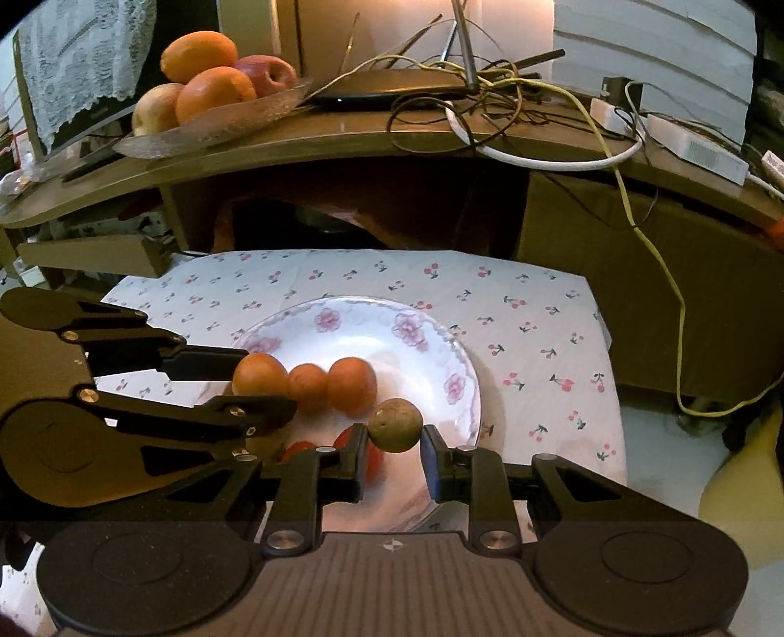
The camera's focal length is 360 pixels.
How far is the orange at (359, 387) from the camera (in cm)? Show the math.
Actual span ≈ 3.0 cm
Opposite edges: (327, 387), (377, 387)
Span in pixels = 377 − 327 = 50 px
Distance from the camera = focal length × actual span / span in pixels = 360 × 3.0 / 50 = 21.6 cm
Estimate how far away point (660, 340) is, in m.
0.33
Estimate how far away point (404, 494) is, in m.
0.19
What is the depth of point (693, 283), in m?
0.27
